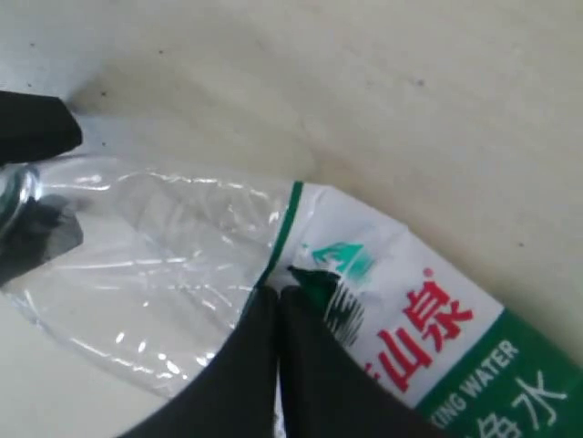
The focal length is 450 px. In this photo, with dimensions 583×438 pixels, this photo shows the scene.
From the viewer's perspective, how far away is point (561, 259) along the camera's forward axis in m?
0.075

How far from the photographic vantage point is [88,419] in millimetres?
173

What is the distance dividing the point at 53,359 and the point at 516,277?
6.17 inches

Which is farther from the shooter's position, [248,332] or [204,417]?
[248,332]

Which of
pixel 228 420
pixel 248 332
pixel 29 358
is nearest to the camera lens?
pixel 228 420

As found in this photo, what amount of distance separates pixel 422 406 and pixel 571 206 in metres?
0.049

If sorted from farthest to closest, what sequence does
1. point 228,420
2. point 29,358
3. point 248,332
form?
point 29,358 → point 248,332 → point 228,420

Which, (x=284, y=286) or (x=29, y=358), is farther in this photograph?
(x=29, y=358)

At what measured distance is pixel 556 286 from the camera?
3.04 inches

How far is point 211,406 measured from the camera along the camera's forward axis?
0.066m

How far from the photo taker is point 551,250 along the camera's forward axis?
75 millimetres

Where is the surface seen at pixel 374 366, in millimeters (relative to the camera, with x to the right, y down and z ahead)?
(18, 35, 95)

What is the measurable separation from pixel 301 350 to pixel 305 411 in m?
0.020

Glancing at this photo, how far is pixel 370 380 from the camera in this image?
7.6cm

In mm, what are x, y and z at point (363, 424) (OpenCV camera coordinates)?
(10, 31, 61)

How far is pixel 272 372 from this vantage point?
3.19 inches

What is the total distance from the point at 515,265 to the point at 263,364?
0.047m

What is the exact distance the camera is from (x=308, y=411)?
6.5cm

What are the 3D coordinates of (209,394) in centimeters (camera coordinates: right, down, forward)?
(-1.2, 3.0, 6.9)

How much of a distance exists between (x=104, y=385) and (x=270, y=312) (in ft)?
0.300

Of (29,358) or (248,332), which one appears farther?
(29,358)

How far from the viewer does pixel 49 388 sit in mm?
175

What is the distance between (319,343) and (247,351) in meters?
0.014
